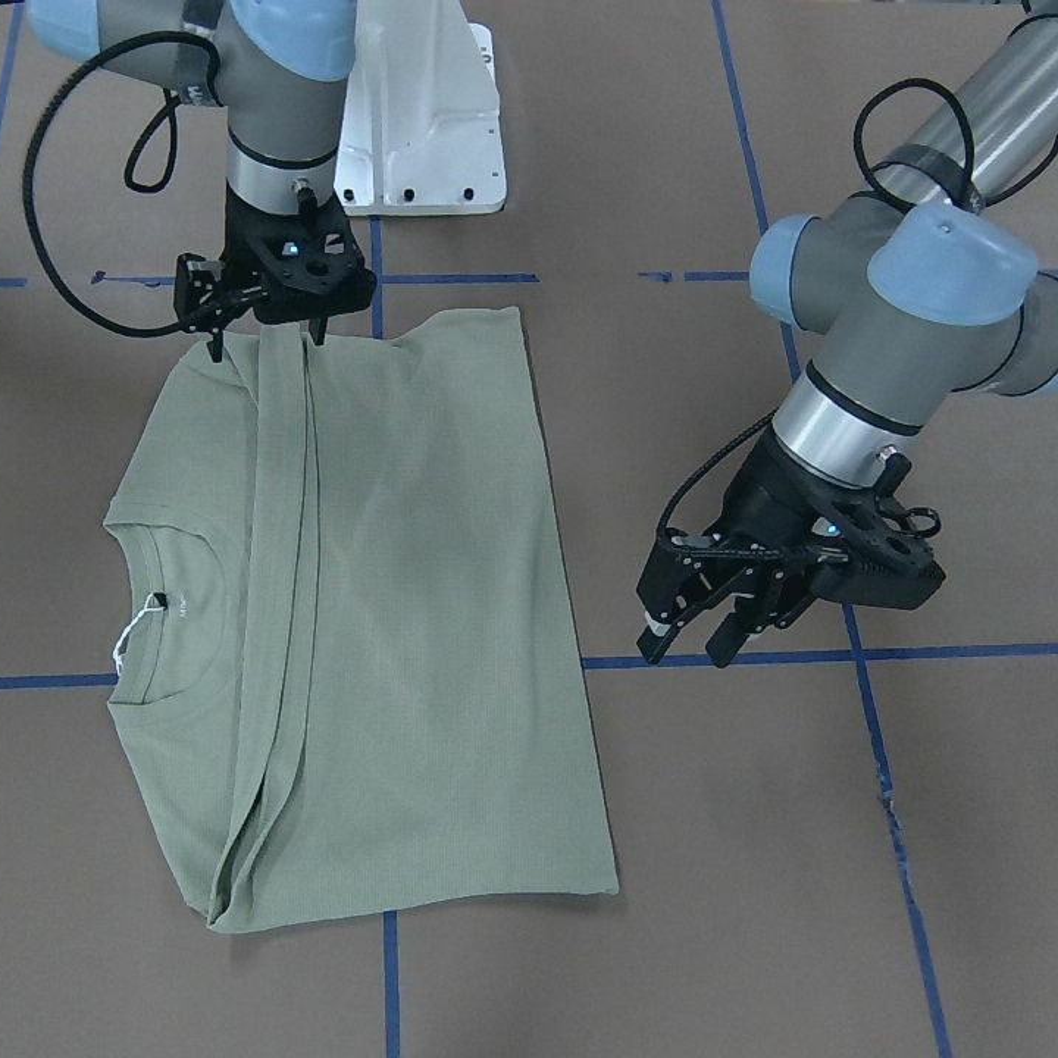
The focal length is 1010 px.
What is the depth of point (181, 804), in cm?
77.9
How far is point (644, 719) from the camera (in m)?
0.827
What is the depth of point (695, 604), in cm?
66.5
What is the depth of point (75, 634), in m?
0.838
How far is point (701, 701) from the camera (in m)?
0.837
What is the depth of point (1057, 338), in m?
0.595
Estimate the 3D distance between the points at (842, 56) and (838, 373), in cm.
77.9
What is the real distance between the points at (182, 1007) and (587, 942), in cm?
29.6
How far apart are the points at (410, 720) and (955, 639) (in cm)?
47.3
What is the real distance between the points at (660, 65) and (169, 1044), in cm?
107.4
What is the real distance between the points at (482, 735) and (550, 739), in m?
0.056
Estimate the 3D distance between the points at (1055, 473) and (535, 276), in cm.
52.3
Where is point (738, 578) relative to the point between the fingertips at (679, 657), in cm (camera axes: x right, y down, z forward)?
2.1, -6.0, -7.4
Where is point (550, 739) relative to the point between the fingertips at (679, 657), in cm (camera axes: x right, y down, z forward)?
-8.4, 7.5, 8.2
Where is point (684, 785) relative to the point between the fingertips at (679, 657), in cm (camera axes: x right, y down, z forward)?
2.3, 11.2, 8.5
